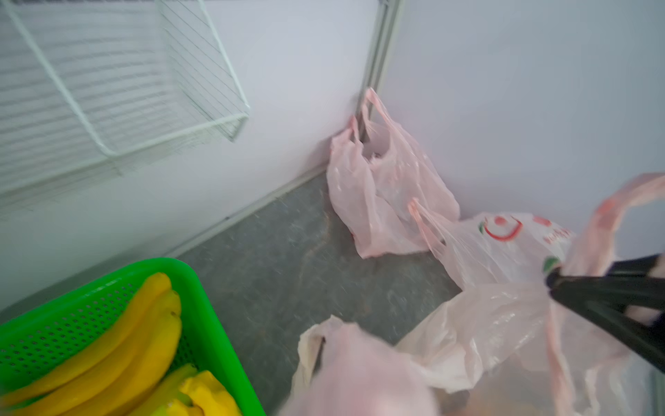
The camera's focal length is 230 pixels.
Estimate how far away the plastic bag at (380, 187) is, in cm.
54.0
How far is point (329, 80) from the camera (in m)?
0.523
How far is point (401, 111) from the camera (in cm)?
61.5
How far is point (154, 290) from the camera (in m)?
0.287
